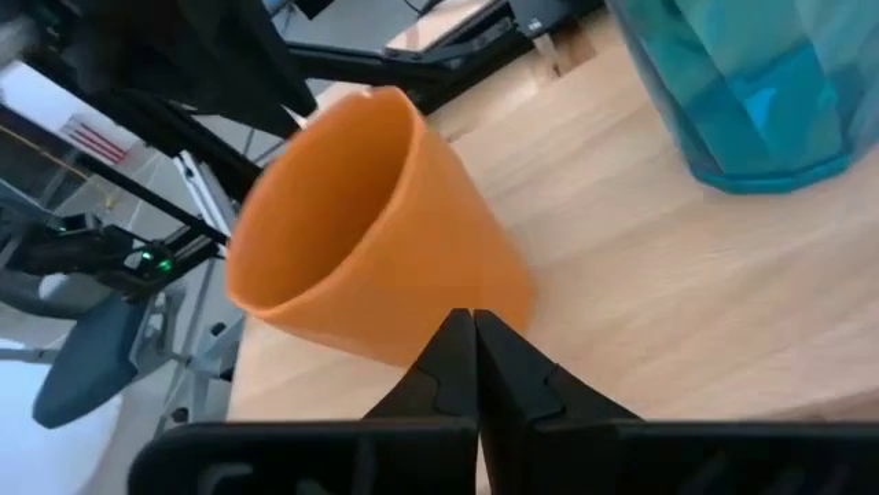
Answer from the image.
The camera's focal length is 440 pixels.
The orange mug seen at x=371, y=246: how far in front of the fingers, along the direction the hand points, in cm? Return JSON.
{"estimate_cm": 1.8}
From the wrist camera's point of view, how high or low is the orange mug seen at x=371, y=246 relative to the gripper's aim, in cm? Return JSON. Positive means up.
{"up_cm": 1.4}
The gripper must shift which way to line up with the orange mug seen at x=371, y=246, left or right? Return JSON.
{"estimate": "left"}
